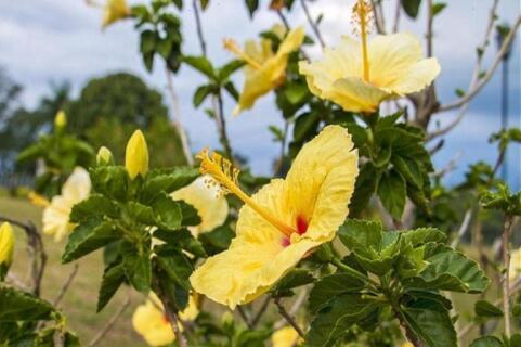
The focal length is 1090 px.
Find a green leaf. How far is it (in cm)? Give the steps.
Location: (450, 271)
Edges: (426, 267), (489, 280)
Size in pixels = sqrt((489 - 426)^2 + (280 - 267)^2) = 64 px
True size: about 3.5 cm
Depth = focal length * true size / size in pixels = 1090 * 3.5 / 64 = 59.6 cm
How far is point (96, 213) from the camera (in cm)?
73.3
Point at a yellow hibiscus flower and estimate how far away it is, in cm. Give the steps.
Location: (281, 218)
Edges: (207, 296), (350, 138)
Size in pixels = sqrt((350 - 207)^2 + (296 - 138)^2) = 213 px
True size: about 12.0 cm
Depth = focal length * true size / size in pixels = 1090 * 12.0 / 213 = 61.4 cm
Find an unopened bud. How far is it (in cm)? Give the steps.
Location: (137, 155)
Edges: (134, 178), (138, 129)
Size in pixels = sqrt((138 - 134)^2 + (178 - 129)^2) = 49 px
True size: about 3.3 cm
Depth = focal length * true size / size in pixels = 1090 * 3.3 / 49 = 73.4 cm
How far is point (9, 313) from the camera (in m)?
0.749
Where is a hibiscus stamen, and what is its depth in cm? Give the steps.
Location: (232, 187)
Edges: (199, 152), (289, 236)
Size in pixels = sqrt((289 - 199)^2 + (236 - 152)^2) = 123 px
True size: about 7.1 cm
Depth = focal length * true size / size in pixels = 1090 * 7.1 / 123 = 62.9 cm
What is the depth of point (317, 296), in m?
0.618
